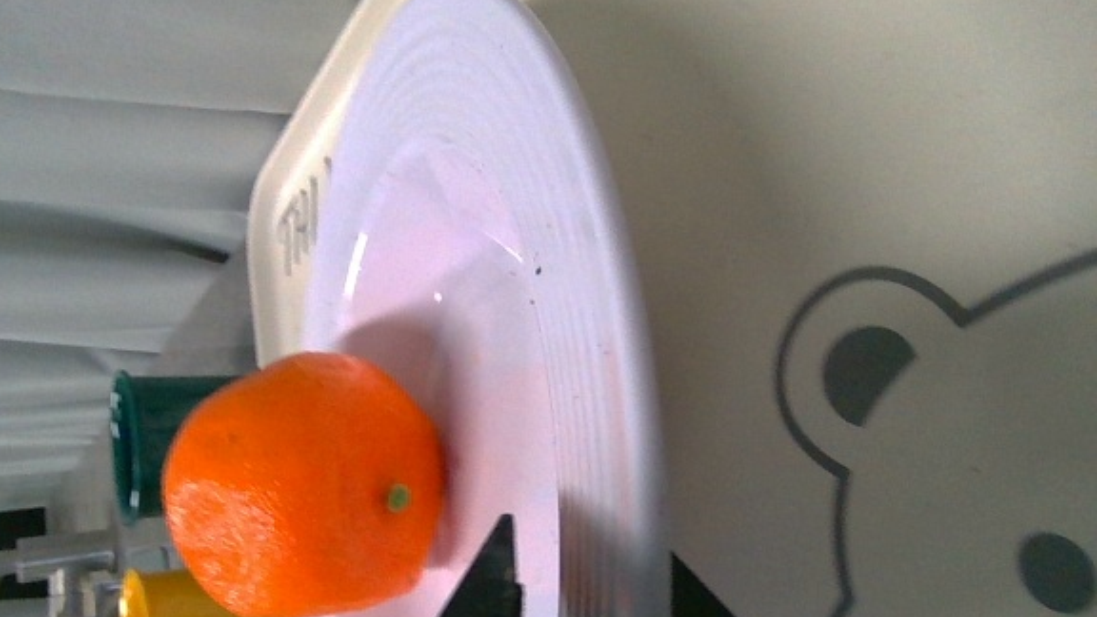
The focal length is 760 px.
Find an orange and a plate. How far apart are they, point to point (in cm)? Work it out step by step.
Orange: pixel (303, 477), depth ≈ 16.7 cm
Plate: pixel (473, 258), depth ≈ 19.3 cm
Difference in the image plane ≈ 6.3 cm
Depth difference = 19.3 − 16.7 = 2.6 cm
Distance = √(difference in the image plane² + depth difference²) = √(6.3² + 2.6²) = 6.8 cm
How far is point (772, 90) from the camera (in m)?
0.138
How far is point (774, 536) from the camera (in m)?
0.137
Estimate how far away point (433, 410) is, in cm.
21.6
